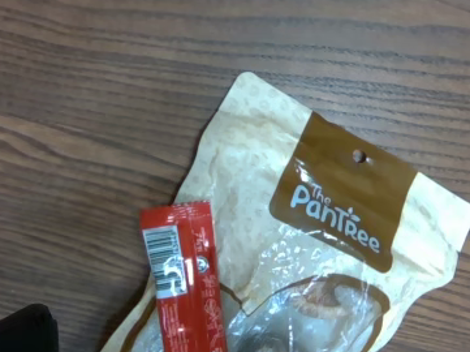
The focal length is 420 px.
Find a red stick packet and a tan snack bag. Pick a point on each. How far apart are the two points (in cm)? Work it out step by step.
Red stick packet: at (186, 309), depth ≈ 19.4 cm
Tan snack bag: at (350, 231), depth ≈ 20.9 cm
Difference in the image plane ≈ 8.5 cm
Depth difference = 20.9 - 19.4 = 1.5 cm
Total distance = sqrt(difference in the image plane^2 + depth difference^2) = sqrt(8.5^2 + 1.5^2) = 8.6 cm
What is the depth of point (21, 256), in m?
0.21
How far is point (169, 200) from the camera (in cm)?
22.0
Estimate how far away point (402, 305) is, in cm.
22.7
